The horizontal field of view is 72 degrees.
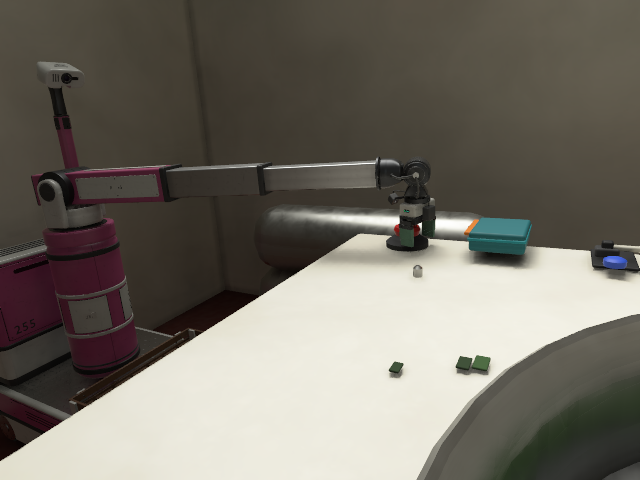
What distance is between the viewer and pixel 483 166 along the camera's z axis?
2.00 meters

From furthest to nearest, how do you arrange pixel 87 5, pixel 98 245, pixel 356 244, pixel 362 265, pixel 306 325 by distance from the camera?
pixel 87 5 → pixel 98 245 → pixel 356 244 → pixel 362 265 → pixel 306 325

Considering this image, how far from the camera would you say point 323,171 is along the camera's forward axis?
121.3 cm

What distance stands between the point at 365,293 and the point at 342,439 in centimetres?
45.0

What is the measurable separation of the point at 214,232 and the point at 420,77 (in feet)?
5.18

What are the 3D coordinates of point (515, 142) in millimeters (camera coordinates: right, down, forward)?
(844, -421, 1917)

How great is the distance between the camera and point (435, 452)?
288 millimetres

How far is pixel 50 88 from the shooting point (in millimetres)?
1665

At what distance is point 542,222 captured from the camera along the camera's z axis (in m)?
1.95

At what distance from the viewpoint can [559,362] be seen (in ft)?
1.30

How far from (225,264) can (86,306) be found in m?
1.47

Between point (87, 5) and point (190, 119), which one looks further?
point (190, 119)

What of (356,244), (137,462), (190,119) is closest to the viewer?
(137,462)

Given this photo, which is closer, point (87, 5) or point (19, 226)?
point (19, 226)

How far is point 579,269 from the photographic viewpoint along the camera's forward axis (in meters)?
1.02

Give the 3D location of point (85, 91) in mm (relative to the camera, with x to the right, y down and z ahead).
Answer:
(-1078, -683, 2041)

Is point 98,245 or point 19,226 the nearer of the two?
point 98,245

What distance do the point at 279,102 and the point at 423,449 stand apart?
217.6cm

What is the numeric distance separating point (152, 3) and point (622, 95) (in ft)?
7.33

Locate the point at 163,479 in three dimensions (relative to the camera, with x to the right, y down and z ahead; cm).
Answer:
(-17.4, 26.7, 49.4)

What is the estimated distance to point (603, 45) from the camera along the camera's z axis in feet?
5.52

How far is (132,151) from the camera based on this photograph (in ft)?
7.50

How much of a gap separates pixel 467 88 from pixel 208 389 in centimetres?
176.7
